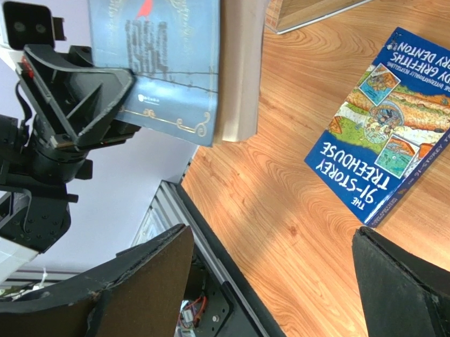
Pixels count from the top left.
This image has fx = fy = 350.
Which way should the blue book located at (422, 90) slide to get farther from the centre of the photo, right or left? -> Right
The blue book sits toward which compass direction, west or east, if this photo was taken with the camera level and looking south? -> West
